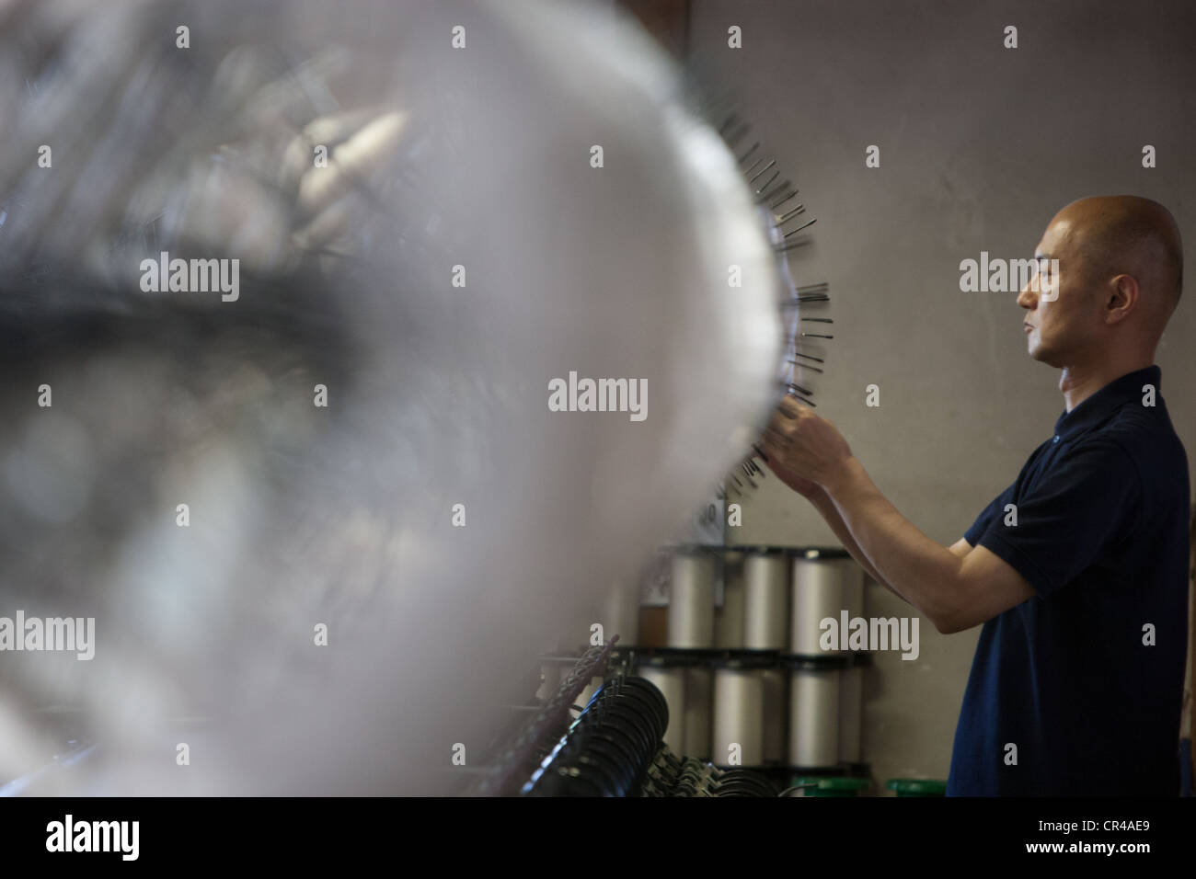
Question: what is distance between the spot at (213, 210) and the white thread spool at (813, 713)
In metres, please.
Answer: roughly 1.59 meters

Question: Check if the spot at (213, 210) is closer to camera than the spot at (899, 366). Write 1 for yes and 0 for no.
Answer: 1

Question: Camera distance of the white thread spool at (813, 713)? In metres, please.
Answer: roughly 2.54 meters

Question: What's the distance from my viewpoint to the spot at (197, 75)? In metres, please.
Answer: roughly 1.21 meters

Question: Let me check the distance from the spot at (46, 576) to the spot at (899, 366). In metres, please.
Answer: roughly 1.82 meters

